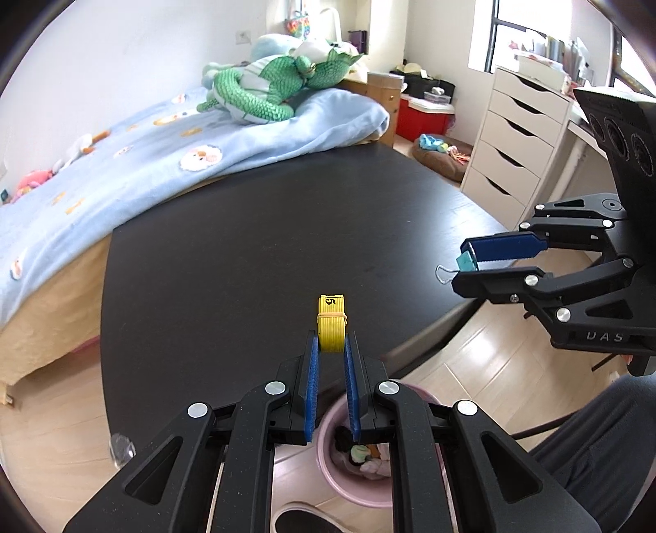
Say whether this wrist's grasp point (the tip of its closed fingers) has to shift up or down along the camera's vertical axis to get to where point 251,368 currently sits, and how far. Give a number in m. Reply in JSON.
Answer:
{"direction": "down", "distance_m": 0.044}

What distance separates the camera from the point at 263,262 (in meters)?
0.280

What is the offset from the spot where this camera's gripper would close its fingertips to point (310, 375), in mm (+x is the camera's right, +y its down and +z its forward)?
(-7, 1, -43)

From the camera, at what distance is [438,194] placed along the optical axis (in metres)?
0.378

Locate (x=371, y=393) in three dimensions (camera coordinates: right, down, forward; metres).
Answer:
(0.014, 0.039, 0.078)

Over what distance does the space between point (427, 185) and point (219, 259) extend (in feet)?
1.146

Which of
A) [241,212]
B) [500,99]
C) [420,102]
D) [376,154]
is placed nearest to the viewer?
[241,212]

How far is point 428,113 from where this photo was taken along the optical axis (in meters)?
1.253

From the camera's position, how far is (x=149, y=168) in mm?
367

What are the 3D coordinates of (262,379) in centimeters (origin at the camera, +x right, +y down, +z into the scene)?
(-5.9, 8.6, 19.8)

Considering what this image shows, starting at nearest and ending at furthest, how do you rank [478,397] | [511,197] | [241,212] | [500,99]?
[241,212]
[478,397]
[500,99]
[511,197]

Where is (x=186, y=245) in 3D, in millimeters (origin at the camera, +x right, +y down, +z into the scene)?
(-195, -44, 298)

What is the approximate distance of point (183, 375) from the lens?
0.193 m

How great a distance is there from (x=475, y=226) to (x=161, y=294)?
43.6 centimetres

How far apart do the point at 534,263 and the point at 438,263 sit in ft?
3.037

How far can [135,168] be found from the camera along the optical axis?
417 millimetres

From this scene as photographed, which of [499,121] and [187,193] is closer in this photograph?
[187,193]

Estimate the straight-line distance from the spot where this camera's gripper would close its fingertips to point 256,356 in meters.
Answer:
0.109

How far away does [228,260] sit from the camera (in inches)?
11.06

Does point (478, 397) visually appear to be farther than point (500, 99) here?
No

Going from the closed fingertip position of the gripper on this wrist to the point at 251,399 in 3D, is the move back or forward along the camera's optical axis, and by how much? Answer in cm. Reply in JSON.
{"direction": "back", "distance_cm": 5.9}

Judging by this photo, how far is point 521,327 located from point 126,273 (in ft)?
3.258

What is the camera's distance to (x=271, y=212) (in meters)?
0.337

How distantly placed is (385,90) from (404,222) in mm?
360

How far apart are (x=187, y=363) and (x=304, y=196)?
0.277 meters

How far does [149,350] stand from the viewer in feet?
0.669

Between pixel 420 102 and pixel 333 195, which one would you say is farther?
pixel 420 102
